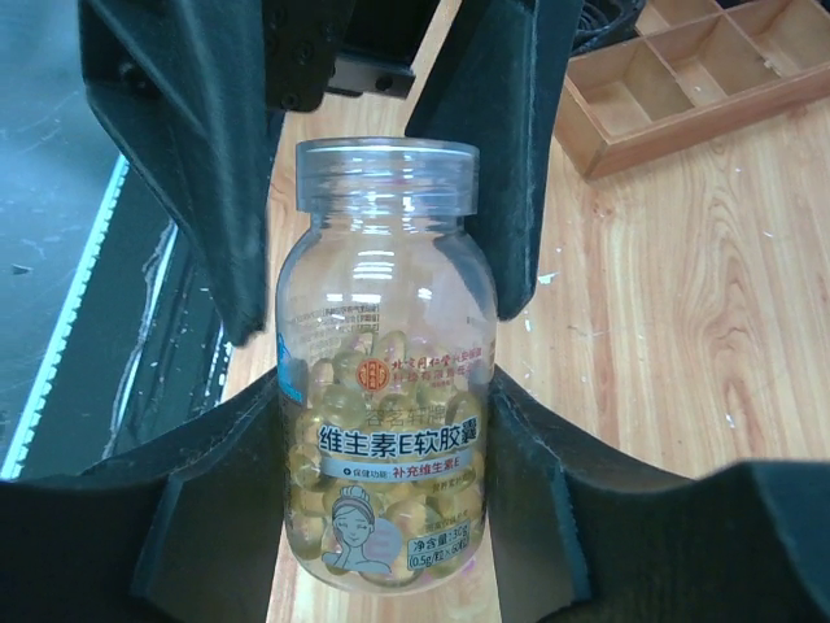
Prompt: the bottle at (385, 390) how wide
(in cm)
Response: 5.0

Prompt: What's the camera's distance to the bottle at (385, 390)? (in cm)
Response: 10.3

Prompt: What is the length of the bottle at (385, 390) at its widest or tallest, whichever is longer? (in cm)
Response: 9.7

